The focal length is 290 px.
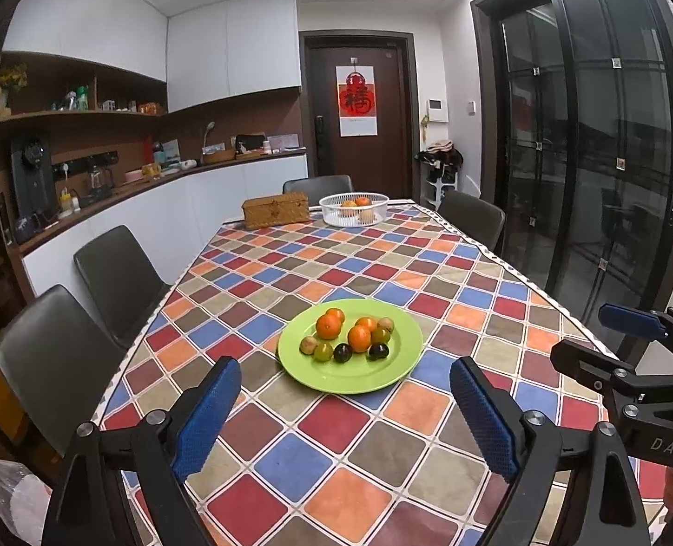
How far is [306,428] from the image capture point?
311 millimetres

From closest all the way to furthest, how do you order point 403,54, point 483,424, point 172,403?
1. point 483,424
2. point 172,403
3. point 403,54

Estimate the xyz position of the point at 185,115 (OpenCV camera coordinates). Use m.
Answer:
(-1.226, -1.281, 1.827)

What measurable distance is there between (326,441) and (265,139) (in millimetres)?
2224

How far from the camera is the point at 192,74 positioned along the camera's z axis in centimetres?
153.1

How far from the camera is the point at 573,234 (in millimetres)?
1136

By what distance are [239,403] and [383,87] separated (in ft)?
8.708

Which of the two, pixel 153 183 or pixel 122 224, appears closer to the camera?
pixel 122 224

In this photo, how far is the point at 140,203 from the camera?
3.974ft

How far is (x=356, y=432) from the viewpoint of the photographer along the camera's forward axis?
300 mm

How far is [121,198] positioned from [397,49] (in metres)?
2.486

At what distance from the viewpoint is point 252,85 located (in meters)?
1.654

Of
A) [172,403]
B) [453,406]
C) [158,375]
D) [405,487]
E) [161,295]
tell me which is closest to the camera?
[405,487]

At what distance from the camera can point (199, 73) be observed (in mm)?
1538

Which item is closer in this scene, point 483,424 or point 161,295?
point 483,424

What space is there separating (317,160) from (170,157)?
1292mm

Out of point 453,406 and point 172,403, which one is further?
point 172,403

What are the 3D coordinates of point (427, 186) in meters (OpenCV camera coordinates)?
(0.794, -0.764, 2.355)

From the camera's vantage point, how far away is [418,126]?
85.67 inches

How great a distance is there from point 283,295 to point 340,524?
46.2cm

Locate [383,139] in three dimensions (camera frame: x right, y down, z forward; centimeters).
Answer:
(41.6, -122.3, 238.1)

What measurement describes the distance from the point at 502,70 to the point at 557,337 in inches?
78.84

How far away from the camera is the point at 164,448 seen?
63 mm
